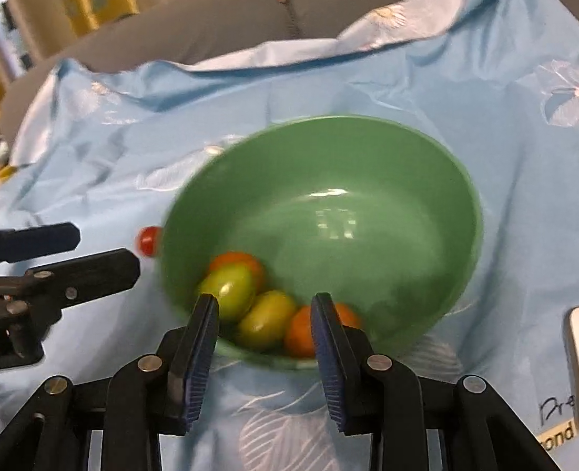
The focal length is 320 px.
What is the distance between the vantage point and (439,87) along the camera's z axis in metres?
0.43

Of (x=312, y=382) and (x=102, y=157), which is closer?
(x=312, y=382)

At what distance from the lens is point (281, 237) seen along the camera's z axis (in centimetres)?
27.6

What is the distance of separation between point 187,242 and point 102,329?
4.94 inches

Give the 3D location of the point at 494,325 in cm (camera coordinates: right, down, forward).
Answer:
(14.3, 6.4, 18.7)

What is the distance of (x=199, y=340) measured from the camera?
91mm

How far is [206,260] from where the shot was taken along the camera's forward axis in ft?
0.79

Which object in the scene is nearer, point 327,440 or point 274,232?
point 327,440

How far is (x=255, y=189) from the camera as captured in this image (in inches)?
11.01

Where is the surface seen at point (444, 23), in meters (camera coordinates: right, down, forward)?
(0.270, -0.348, 0.414)

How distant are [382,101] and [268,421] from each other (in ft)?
1.31

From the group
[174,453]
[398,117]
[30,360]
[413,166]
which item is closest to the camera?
[30,360]

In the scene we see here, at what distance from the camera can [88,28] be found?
2.460 ft

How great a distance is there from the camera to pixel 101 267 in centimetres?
11.7

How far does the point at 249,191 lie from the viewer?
27.7 centimetres

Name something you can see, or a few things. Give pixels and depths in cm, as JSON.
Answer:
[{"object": "green bowl", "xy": [452, 184], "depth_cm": 19.9}]

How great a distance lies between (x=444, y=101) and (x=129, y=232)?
0.45 meters

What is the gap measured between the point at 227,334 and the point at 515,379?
197mm
